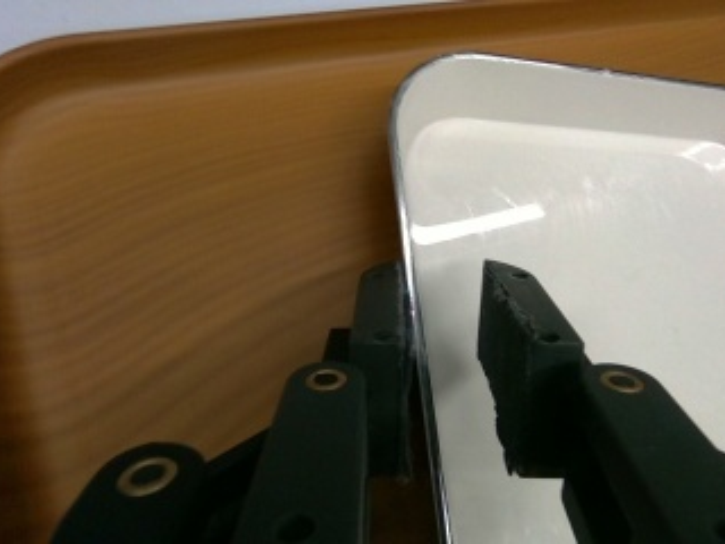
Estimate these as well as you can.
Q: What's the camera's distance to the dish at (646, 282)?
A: The dish at (646, 282) sits 5.7 inches from the camera.
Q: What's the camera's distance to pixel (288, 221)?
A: Pixel (288, 221) sits 5.1 inches from the camera.
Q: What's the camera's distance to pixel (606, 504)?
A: Pixel (606, 504) sits 2.4 inches from the camera.
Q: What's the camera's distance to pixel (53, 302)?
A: Pixel (53, 302) sits 4.4 inches from the camera.
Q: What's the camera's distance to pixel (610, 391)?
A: Pixel (610, 391) sits 2.5 inches from the camera.
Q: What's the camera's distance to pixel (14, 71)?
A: Pixel (14, 71) sits 4.7 inches from the camera.
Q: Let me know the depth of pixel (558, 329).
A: The estimated depth of pixel (558, 329) from the camera is 2.9 inches.
